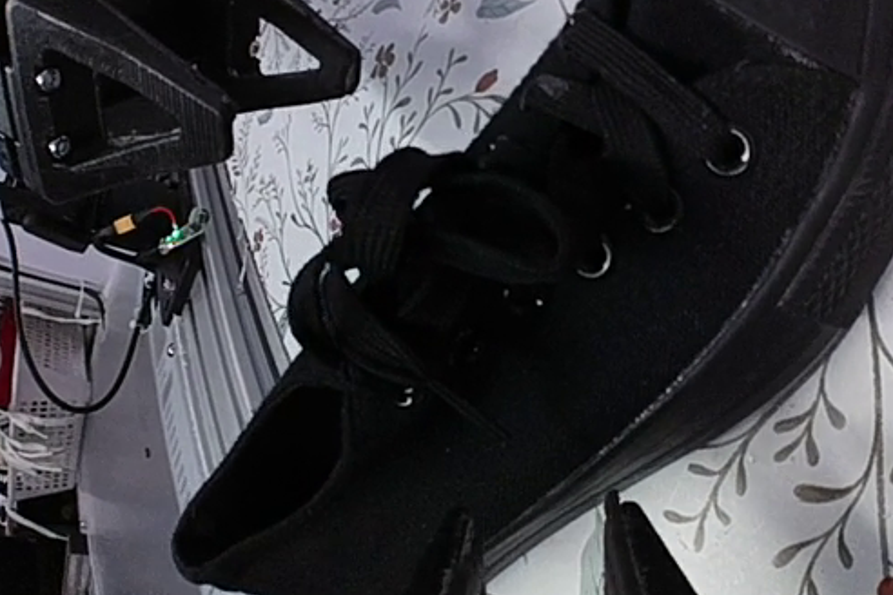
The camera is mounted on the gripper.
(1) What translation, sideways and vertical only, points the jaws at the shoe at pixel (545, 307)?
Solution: Right: 0.00 metres and up: 0.02 metres.
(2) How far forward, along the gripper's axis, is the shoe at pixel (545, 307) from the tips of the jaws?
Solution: Approximately 0.04 metres.
